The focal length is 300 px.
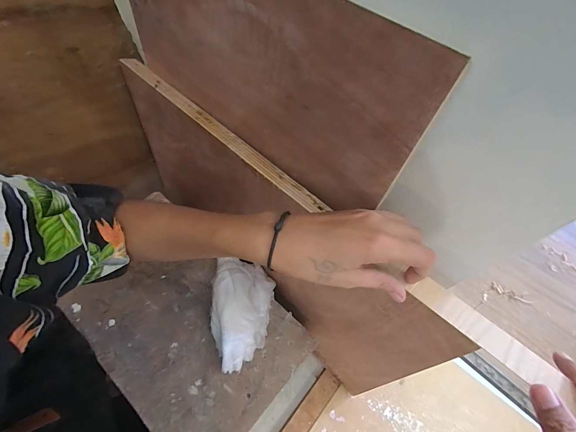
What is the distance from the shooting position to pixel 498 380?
0.598 metres

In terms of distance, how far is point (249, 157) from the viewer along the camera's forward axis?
33.8 cm

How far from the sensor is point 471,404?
54.5cm

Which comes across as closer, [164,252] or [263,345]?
[164,252]

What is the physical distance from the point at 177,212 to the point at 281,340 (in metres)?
0.258

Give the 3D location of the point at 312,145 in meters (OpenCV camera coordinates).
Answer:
(0.024, -0.068, 0.284)

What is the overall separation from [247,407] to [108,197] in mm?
321

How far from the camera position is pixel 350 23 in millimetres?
195

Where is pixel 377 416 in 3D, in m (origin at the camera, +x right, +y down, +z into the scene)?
(0.161, 0.361, 0.532)

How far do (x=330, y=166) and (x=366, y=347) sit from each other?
25.4 centimetres

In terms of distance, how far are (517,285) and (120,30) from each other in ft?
2.989

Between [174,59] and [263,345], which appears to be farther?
[263,345]

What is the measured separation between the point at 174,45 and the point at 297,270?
12.06 inches

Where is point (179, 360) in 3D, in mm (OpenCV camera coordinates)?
(-155, 207, 423)

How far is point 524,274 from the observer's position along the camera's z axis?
27.32 inches

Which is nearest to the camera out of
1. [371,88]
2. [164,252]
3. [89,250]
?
[371,88]

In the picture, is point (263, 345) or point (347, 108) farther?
point (263, 345)

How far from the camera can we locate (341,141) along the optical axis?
10.28 inches

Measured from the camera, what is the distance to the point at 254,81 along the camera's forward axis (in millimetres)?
289

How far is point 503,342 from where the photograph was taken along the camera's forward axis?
23.2 cm

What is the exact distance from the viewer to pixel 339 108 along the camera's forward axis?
0.789ft

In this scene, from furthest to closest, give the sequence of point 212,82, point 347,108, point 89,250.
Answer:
1. point 212,82
2. point 89,250
3. point 347,108

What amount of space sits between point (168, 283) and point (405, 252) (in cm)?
39.1
